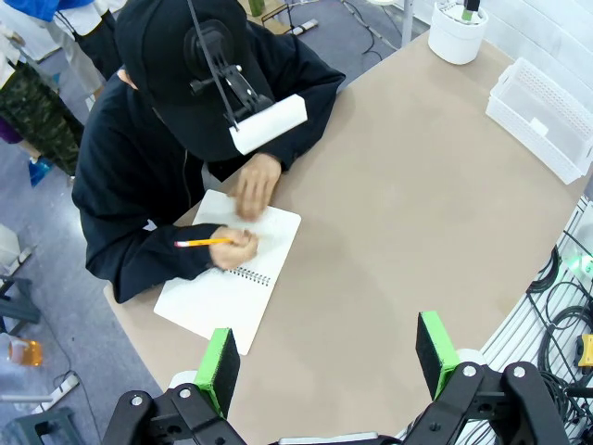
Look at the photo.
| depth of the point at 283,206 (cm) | 65.9 |
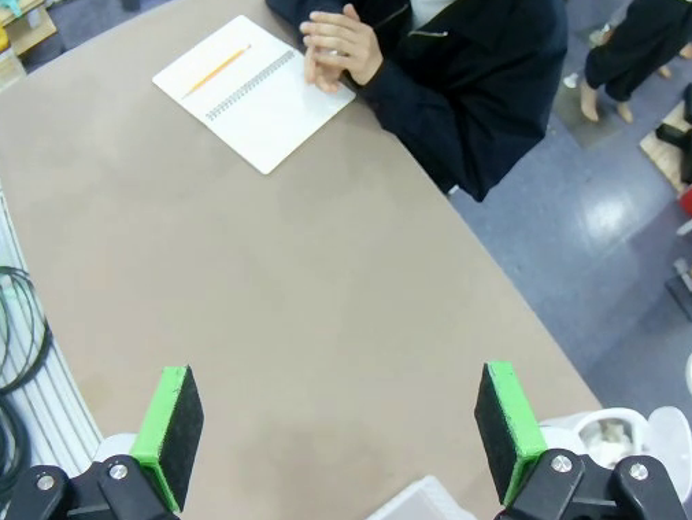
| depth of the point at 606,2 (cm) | 238.9 |
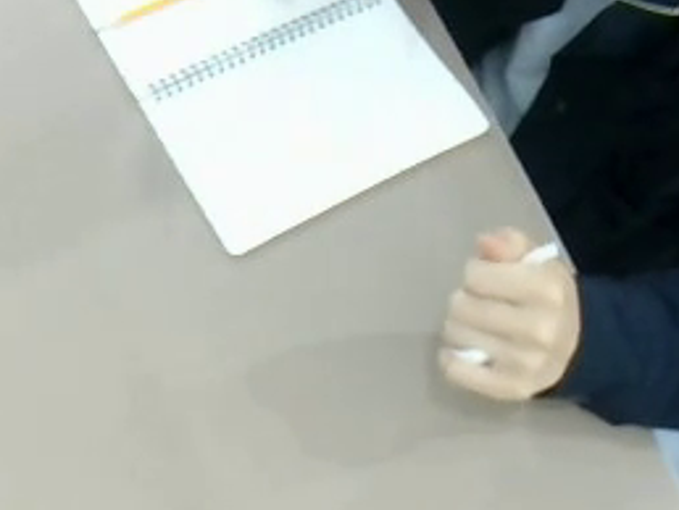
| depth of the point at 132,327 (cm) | 60.9 |
